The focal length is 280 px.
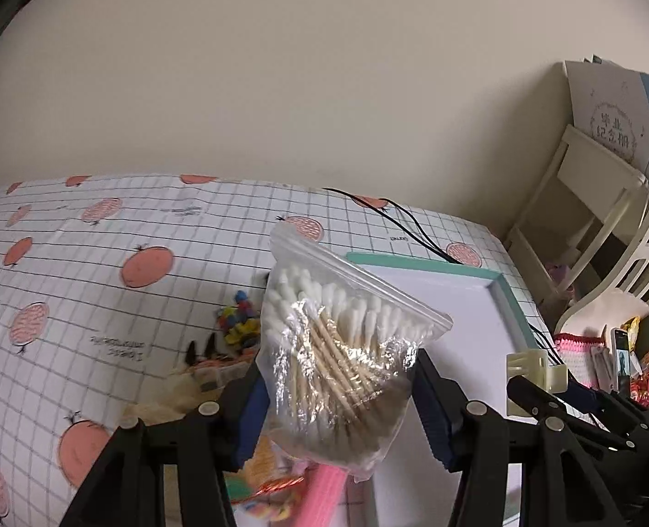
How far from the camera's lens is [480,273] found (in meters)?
0.34

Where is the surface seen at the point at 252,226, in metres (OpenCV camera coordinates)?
(-0.095, -0.049, 0.359)

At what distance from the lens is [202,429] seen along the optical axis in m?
0.06

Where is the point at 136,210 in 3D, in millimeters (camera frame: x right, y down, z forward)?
(-277, -82, 344)

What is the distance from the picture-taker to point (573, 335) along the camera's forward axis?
314 mm

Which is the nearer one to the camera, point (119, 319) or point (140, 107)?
point (119, 319)

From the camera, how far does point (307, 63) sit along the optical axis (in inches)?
13.72

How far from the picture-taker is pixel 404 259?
32.0cm

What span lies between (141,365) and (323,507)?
0.618ft

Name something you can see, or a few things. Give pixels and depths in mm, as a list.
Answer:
- pink comb [315,513]: 128 mm

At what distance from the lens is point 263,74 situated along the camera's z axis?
1.169ft

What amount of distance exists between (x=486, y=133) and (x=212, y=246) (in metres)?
0.49

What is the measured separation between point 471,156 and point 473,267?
0.25 metres

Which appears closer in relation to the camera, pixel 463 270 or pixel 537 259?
pixel 463 270

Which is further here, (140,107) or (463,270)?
(140,107)

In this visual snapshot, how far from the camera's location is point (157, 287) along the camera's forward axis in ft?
0.86

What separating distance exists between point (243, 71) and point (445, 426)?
477 millimetres

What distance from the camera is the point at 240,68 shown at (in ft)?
1.14
